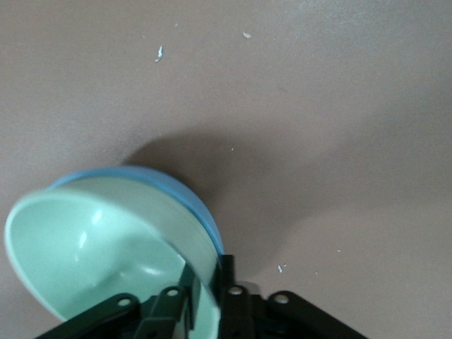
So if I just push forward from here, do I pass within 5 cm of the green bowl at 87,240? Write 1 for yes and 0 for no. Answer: 0
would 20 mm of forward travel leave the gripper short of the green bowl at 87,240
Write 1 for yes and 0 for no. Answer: 1
